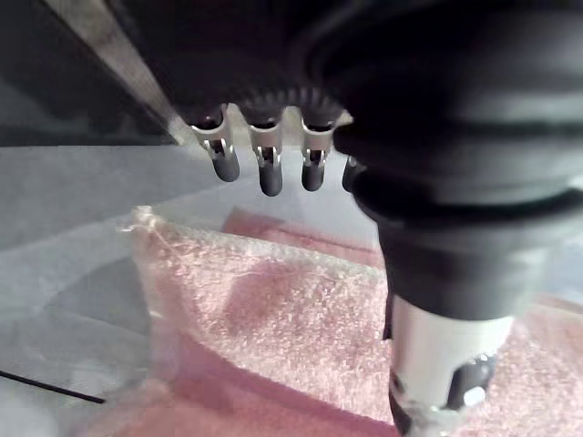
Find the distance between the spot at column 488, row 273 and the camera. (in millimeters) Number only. 54
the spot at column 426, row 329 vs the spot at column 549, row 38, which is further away spot at column 426, row 329
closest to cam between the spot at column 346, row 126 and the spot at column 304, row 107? spot at column 346, row 126
